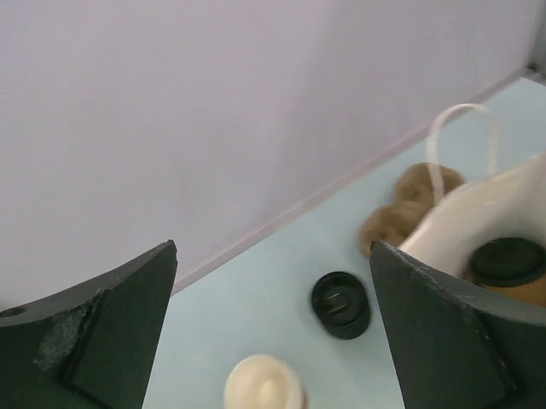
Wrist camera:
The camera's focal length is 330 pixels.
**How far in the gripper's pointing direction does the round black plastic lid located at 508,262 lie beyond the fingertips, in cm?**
About 13.0 centimetres

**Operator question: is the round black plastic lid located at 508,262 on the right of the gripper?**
Yes

